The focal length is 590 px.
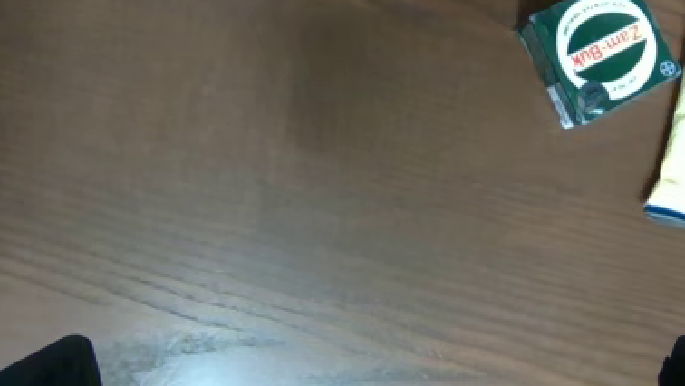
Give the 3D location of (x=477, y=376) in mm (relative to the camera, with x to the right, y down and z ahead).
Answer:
(72, 97, 314)

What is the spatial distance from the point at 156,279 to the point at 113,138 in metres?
0.074

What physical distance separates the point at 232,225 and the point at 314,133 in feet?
0.207

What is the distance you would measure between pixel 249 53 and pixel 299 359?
16.0cm

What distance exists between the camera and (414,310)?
0.312 meters

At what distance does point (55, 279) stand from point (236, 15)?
0.160 metres

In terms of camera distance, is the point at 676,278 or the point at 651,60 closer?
the point at 651,60

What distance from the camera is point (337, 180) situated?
309 mm

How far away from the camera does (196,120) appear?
0.998 ft

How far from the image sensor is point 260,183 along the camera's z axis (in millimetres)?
306

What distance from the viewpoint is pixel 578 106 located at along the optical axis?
295 mm

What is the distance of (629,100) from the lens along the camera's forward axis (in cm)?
32.1

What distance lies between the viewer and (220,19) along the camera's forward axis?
0.305 m

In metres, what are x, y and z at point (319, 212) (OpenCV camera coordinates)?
(-0.011, 0.010, 0.309)

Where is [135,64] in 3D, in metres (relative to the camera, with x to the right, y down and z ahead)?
(-0.105, -0.066, 0.302)

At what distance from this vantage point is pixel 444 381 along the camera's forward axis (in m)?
0.313

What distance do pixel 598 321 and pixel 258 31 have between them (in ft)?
0.794

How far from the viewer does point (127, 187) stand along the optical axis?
11.87 inches

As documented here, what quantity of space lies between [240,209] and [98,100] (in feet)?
0.293
